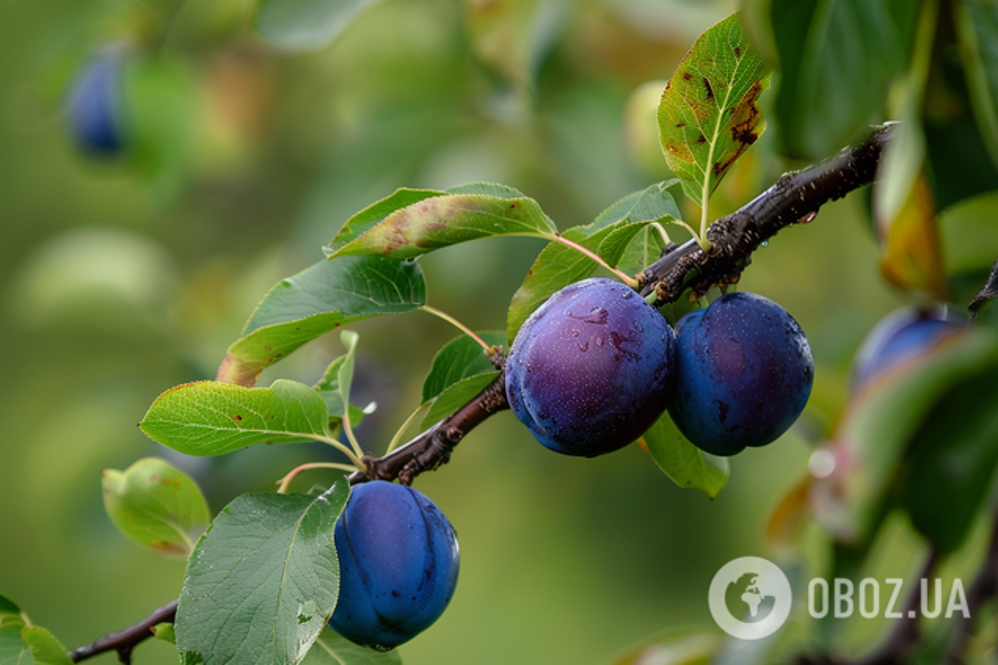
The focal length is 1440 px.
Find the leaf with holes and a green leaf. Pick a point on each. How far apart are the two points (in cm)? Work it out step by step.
Leaf with holes: pixel (711, 109), depth ≈ 37.0 cm
Green leaf: pixel (443, 225), depth ≈ 37.2 cm
Difference across the image ≈ 7.5 cm
Depth difference = 37.2 - 37.0 = 0.2 cm
Distance = sqrt(difference across the image^2 + depth difference^2) = sqrt(7.5^2 + 0.2^2) = 7.5 cm
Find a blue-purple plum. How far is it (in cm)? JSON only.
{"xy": [590, 369], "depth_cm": 35.2}
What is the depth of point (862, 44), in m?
0.347
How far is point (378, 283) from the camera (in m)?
0.403
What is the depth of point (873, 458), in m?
0.384
